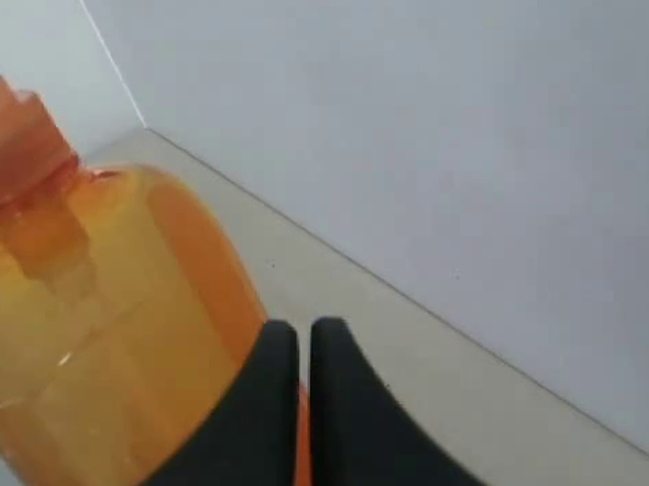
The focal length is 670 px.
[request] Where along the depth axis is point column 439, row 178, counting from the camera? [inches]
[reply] Maybe 12.5 inches.
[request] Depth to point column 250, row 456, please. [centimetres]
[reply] 7.7 centimetres or so.
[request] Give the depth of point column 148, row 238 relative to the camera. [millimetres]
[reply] Somewhere near 171 millimetres.
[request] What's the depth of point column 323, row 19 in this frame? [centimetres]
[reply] 33.1 centimetres.
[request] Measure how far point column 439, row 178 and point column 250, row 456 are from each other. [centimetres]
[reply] Approximately 25.5 centimetres.
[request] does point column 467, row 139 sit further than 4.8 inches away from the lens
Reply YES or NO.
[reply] YES
